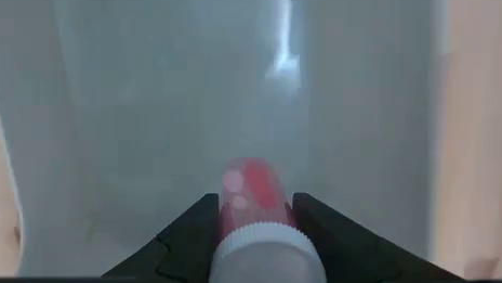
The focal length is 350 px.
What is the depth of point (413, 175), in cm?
18.3
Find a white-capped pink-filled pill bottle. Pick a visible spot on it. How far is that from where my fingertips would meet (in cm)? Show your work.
Where the fingertips would meet: at (256, 206), depth ≈ 10.9 cm
White-capped pink-filled pill bottle: at (256, 247), depth ≈ 7.0 cm
Ahead = object depth - fingertip depth = 7.0 - 10.9 = -3.9 cm
Right of the fingertips ≈ -0.4 cm
Down from the fingertips ≈ 0.2 cm
Straight-line distance = √(ahead² + right² + down²) = √((-3.9)² + (-0.4)² + 0.2²) = 3.9 cm
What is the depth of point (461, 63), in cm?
17.3
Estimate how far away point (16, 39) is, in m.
0.162
